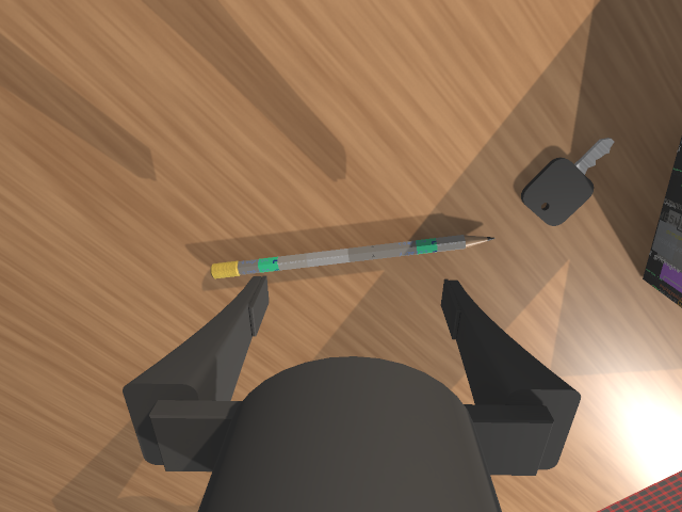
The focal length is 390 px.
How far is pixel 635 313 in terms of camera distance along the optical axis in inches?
8.47

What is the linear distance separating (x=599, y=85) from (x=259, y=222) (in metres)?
0.168

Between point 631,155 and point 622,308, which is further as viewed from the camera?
point 622,308

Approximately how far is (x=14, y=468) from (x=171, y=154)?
0.870ft

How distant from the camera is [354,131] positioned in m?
0.179

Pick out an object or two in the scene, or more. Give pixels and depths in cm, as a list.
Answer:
- key (563, 186): 18.2 cm
- pencil (345, 255): 19.8 cm

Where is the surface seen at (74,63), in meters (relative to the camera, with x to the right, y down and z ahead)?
(-0.112, -0.081, 0.171)

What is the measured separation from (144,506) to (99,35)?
0.312 meters

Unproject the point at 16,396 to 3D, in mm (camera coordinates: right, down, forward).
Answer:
(-202, 88, 256)

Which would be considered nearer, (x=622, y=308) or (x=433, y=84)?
(x=433, y=84)

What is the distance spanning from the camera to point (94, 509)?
0.999 ft

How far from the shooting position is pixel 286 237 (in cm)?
20.3

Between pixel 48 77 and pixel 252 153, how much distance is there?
89 mm

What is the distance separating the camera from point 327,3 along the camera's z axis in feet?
0.517

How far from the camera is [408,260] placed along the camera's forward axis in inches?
8.10

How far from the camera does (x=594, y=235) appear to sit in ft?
0.642

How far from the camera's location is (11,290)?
0.222 m
